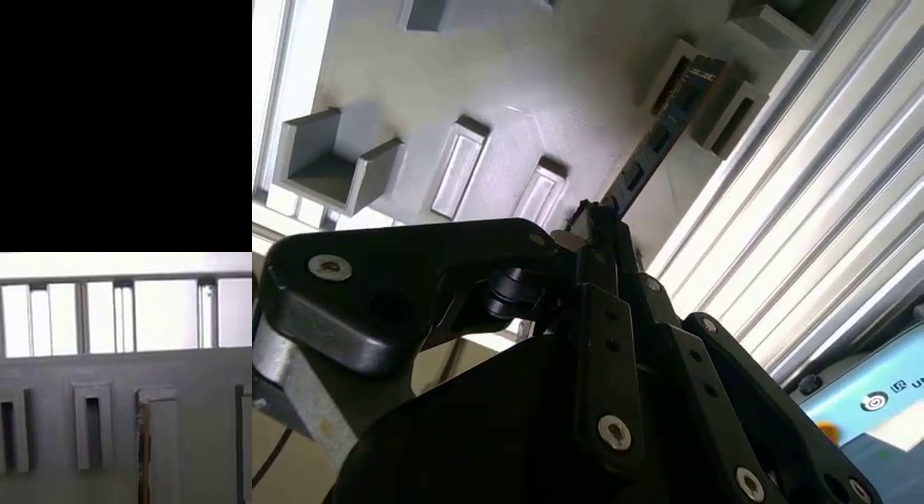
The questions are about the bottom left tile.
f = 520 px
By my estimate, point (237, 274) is 0.255 m from the camera.
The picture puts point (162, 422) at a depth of 0.234 m.
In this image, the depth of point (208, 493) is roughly 0.242 m.
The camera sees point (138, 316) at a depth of 0.250 m.
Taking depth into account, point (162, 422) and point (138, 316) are 0.052 m apart.
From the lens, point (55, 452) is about 0.235 m away.
